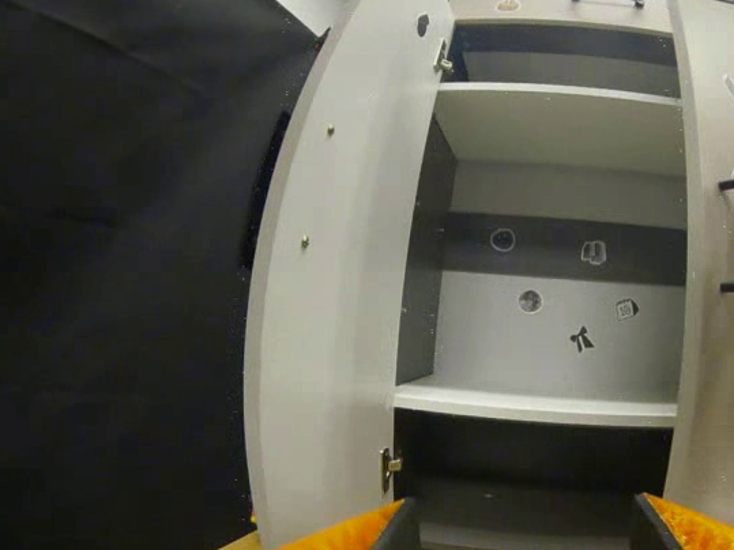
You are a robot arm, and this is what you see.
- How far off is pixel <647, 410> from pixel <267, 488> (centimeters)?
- It comes to 41.8 cm.
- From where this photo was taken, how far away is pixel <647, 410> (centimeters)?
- About 40.4 cm from the camera.
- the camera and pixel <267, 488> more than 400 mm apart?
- no
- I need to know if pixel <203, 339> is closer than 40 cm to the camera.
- no
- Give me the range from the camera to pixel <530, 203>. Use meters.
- 0.709 m, roughly.
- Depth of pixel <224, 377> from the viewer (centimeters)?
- I'd estimate 103.9 cm.
